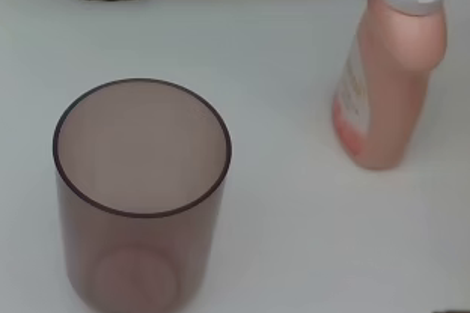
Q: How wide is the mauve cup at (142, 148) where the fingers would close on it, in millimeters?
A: approx. 64 millimeters
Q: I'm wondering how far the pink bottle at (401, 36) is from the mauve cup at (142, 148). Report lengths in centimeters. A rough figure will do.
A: approx. 13 centimeters
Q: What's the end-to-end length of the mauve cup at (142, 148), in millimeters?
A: approx. 104 millimeters
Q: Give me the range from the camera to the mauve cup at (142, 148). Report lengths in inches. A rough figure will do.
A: approx. 16 inches
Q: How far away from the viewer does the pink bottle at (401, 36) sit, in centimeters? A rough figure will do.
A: approx. 41 centimeters
